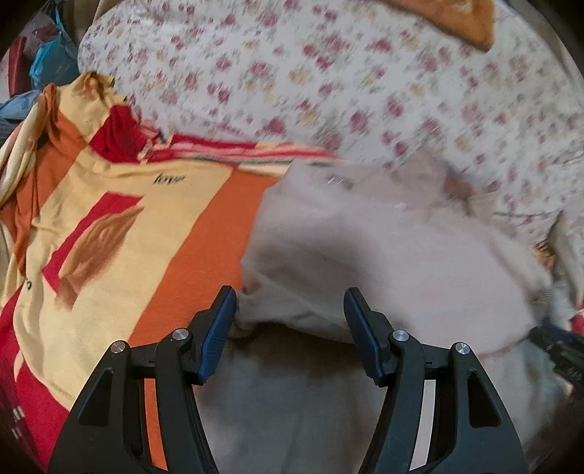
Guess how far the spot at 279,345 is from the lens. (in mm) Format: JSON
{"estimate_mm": 121}

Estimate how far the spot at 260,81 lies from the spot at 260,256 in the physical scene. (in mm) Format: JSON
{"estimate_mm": 260}

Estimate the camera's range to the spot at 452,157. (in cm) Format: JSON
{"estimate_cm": 25.4}

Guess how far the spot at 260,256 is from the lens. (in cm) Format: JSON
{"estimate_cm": 14.9}

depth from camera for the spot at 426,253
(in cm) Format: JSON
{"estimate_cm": 18.0}

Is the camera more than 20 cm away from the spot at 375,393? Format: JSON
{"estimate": false}

